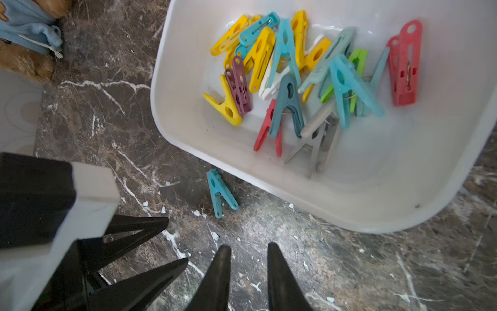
- Q: lateral offset of the cyan clothespin near (218, 188) from the end effector's fingertips.
A) 37 millimeters right
B) 37 millimeters left
- B
- Q: lateral offset of the purple clothespin near (235, 73) from the end effector's fingertips. [mm]
- 15 millimeters left
- Q: lateral offset of the white storage box near (404, 157) from the end effector's fingertips.
A) 129 millimeters left
B) 129 millimeters right
- B
- How far should the end effector advance along its axis to be level with the purple clothespin near (235, 73)?
A) 98 millimeters
B) 47 millimeters
C) 141 millimeters
D) 68 millimeters
- C
- wrist view, fingers at the purple clothespin near (235, 73), up or down?
A) down
B) up
- B
- How far away from the viewer does the white storage box near (404, 157) sit?
A) 590 millimeters
B) 291 millimeters
C) 144 millimeters
- C
- Would the gripper still be short of the cyan clothespin near (218, 188) after advancing 200 millimeters in the direction it points?
A) No
B) Yes
- A
